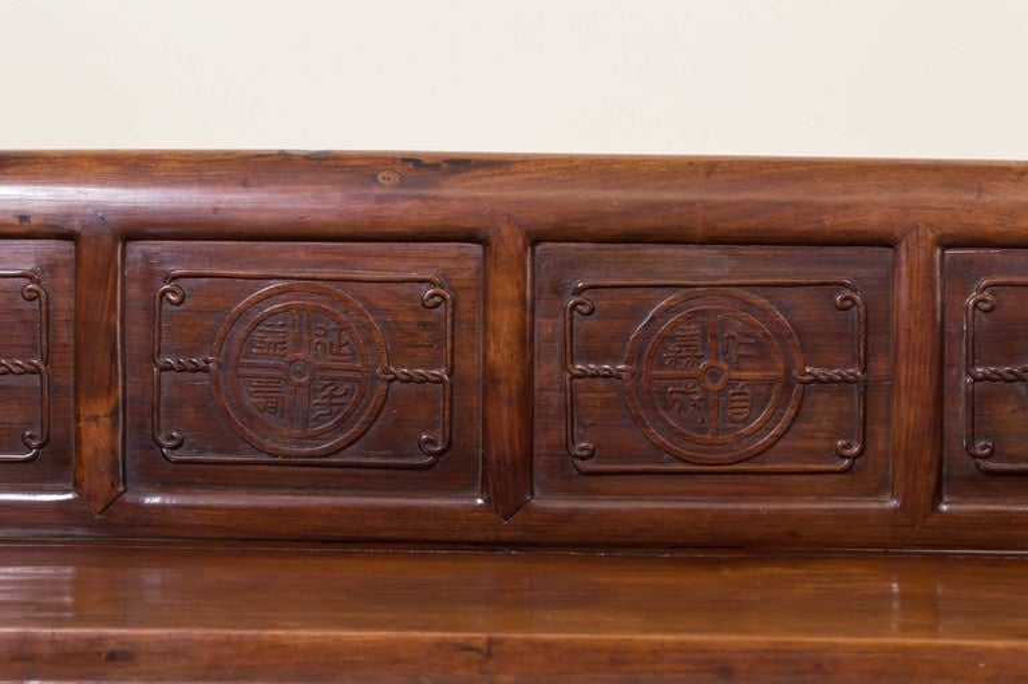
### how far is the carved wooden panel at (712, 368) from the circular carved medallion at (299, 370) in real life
I'd say 1.1 feet.

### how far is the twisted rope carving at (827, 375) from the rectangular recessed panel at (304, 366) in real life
I'd say 1.4 feet.

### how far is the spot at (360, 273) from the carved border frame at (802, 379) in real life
I'd say 1.2 feet.

